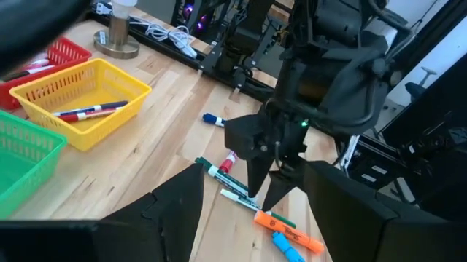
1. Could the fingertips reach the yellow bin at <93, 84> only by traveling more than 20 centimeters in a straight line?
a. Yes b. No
a
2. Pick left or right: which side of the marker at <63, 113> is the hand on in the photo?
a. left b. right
b
